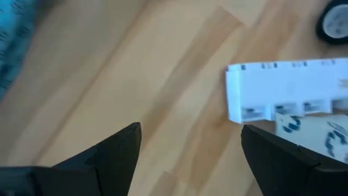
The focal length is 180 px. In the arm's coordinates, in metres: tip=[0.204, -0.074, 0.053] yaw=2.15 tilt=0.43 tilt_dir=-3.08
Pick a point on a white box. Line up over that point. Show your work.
White box: pixel (282, 93)
Spot straight below the gripper: (171, 120)
Offset right in the image ≈ 0.103 m
Offset up in the image ≈ 0.027 m
Image right, in the arm's axes = (cos(yaw), sin(yaw)) = (cos(2.15), sin(2.15)) = (-0.547, 0.837)
Image up, in the arm's axes = (-sin(yaw), cos(yaw)) = (-0.837, -0.547)
Move = offset right × image right + offset up × image up = 0.103 × (-0.547, 0.837) + 0.027 × (-0.837, -0.547) = (-0.079, 0.071) m
New position = tip + move = (0.204, -0.074) + (-0.079, 0.071) = (0.125, -0.003) m
Distance to move = √((-0.079)² + 0.071²) = 0.106 m
Already lined up (within 0.02 m)? 0.106 ≥ 0.02, so no
